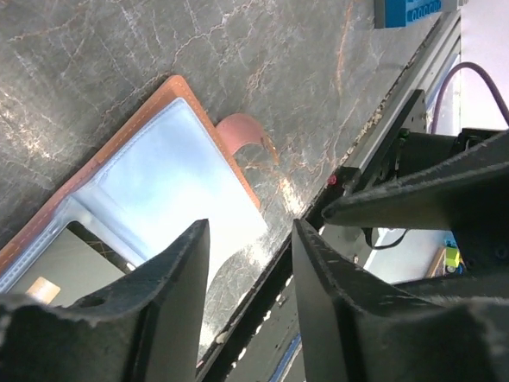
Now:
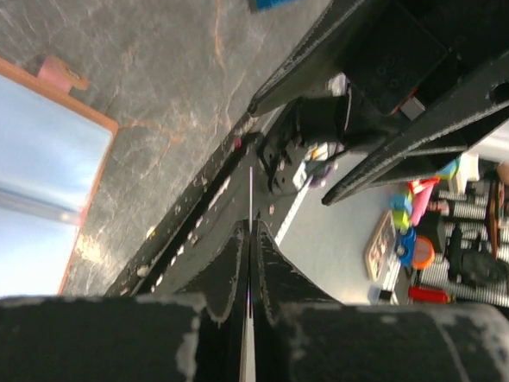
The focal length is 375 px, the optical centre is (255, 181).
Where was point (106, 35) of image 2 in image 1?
[236, 52]
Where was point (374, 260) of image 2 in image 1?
hidden
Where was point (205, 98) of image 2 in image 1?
[319, 131]
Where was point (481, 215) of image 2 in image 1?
hidden
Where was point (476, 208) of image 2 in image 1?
hidden
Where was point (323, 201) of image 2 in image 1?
moved
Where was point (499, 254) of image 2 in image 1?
hidden
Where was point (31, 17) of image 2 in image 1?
[159, 25]
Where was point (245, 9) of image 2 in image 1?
[370, 23]
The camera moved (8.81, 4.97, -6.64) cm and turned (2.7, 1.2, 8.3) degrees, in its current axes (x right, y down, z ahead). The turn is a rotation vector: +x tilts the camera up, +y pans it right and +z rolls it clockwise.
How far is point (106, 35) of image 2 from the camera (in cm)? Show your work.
In image 1: (236, 52)
Lens distortion: small
With the camera's turn undone = (236, 52) rotated by (-2.7, -1.2, -8.3) degrees = (212, 76)
Disparity in x = 212 - 106 = 106 px
Pixels from centre = 212 - 255 = -43 px
Depth = (focal length · move right - pixels from centre · move ahead) / disparity = (375 · 8.81 - (-43) · (-6.64)) / 106 = (3303.75 - 285.52) / 106 = 3018.23 / 106 = 28.5 cm
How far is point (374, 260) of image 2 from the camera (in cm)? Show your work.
In image 1: hidden, so can't triangulate
Depth by eye ≈ 73.3 cm
